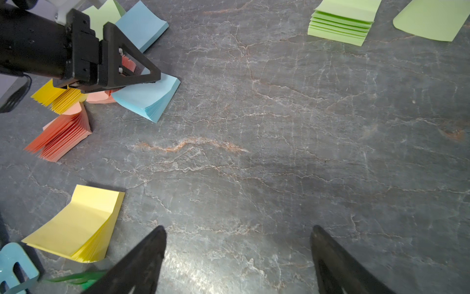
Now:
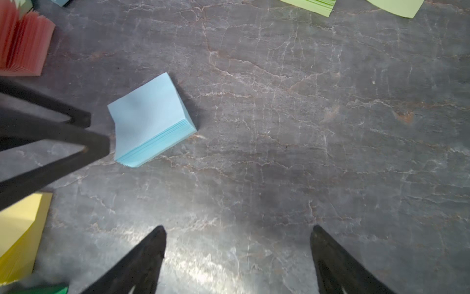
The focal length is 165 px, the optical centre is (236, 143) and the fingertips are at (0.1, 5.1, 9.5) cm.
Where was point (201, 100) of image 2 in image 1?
[245, 120]
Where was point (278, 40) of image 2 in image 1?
[314, 68]
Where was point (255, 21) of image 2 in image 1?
[292, 53]
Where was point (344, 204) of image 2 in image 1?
[391, 222]
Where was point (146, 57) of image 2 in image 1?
[201, 86]
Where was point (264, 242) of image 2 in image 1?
[305, 253]
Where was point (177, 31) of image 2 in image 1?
[226, 65]
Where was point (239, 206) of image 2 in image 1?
[280, 215]
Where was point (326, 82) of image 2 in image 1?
[363, 103]
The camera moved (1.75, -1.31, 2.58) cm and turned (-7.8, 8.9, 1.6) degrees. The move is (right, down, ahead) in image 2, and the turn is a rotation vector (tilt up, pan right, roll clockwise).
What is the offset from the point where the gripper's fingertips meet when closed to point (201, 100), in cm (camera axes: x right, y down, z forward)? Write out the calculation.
In image 1: (245, 120)
Lens distortion: small
Without the rotation = (245, 120) rotated by (7.8, -8.9, -1.6) degrees = (218, 96)
Disparity in x = 218 − 201 = 17 px
Pixels from centre = 218 − 236 = -18 px
Depth = (focal length × move right − pixels from centre × move ahead) / disparity = (165 × 1.75 − (-18) × 2.58) / 17 = (288.75 − (-46.44)) / 17 = 335.19 / 17 = 19.7 cm
Right of the camera ≈ -4.1 cm
Down from the camera ≈ -4.7 cm
Offset = (right, down, depth) − fingertips = (-4.1, -4.7, 19.7) − (0.1, 5.1, 9.5) = (-4.2, -9.8, 10.2) cm
Between the fingers? no
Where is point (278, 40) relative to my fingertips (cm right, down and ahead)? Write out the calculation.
In image 1: (314, 68)
Lens distortion: small
Without the rotation = (314, 68) rotated by (7.8, -8.9, -1.6) degrees = (287, 43)
Disparity in x = 287 − 278 = 9 px, too small to triangulate
Depth by eye ≈ 20.4 cm
Right of the camera ≈ 5.3 cm
Down from the camera ≈ -11.8 cm
Offset = (right, down, depth) − fingertips = (5.3, -11.8, 20.4) − (0.1, 5.1, 9.5) = (5.2, -16.9, 10.9) cm
Between the fingers? no
